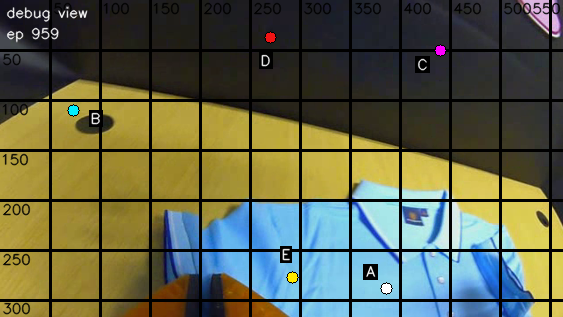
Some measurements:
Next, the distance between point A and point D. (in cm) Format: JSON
{"value_cm": 32.1}

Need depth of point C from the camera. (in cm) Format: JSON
{"value_cm": 30.1}

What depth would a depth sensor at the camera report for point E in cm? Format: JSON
{"value_cm": 19.8}

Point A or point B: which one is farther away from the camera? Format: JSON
{"value": "point B"}

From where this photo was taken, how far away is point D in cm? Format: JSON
{"value_cm": 31.5}

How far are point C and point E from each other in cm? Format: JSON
{"value_cm": 33.7}

